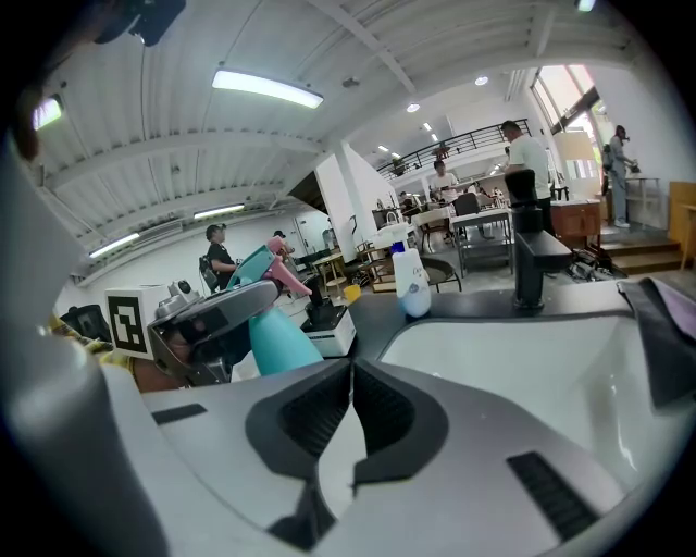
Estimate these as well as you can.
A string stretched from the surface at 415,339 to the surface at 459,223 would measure 2.1 metres.
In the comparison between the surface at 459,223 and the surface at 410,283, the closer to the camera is the surface at 410,283.
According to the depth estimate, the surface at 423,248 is 2.7 metres from the camera.
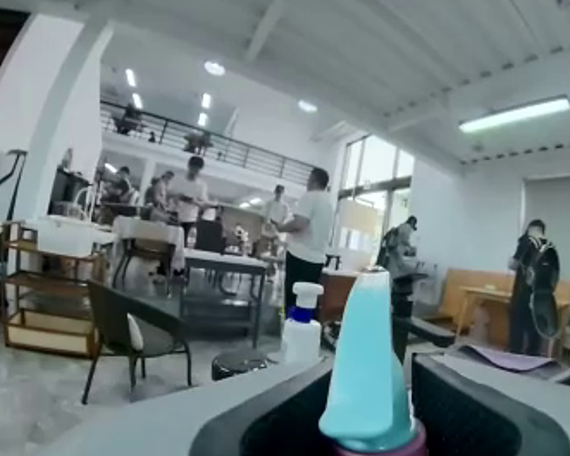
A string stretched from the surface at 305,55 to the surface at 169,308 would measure 2.7 metres.
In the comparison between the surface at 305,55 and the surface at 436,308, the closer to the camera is the surface at 305,55.
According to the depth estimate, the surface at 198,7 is 2.0 metres from the camera.
